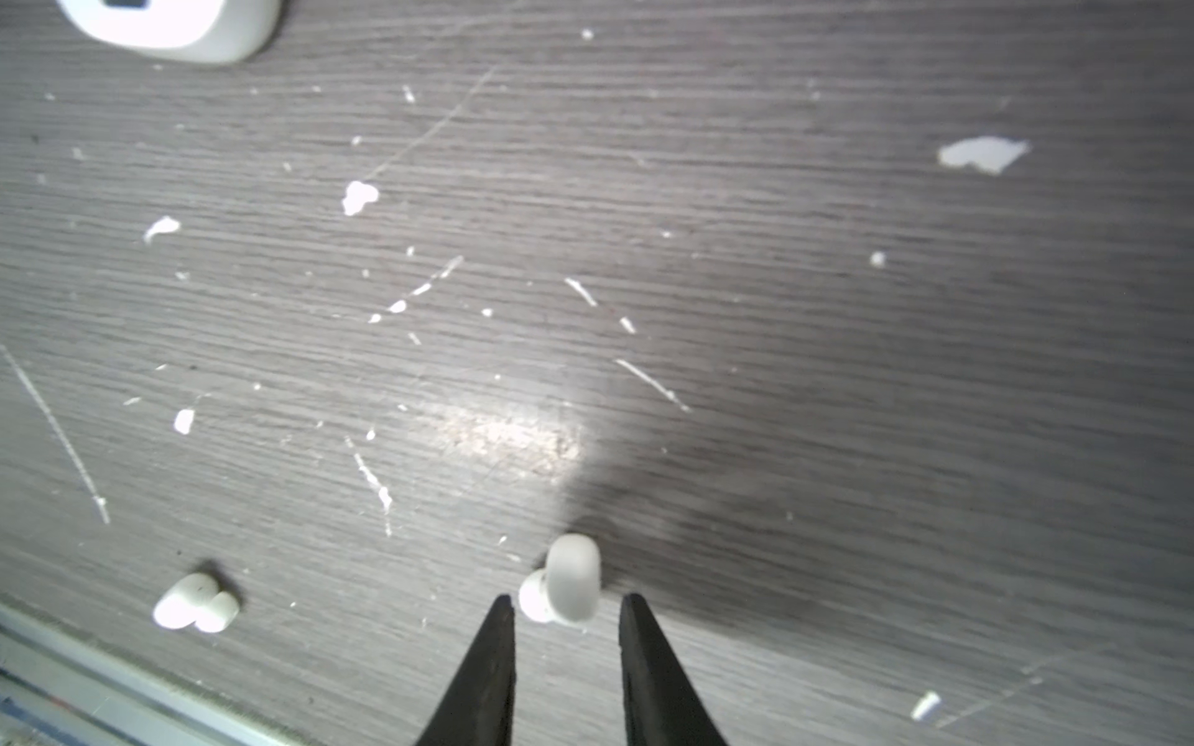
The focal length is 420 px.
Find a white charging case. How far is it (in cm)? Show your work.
Position in the image: (209, 32)
Edge pixels: (84, 32), (272, 32)
Size in the image = 272 − 84 = 188 px
Actual size ≈ 4.4 cm
Distance from the camera = focal length × actual size / size in the image = 420 × 4.4 / 188 = 9.8 cm
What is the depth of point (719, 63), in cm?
8.4
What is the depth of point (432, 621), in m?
0.136
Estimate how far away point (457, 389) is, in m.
0.116
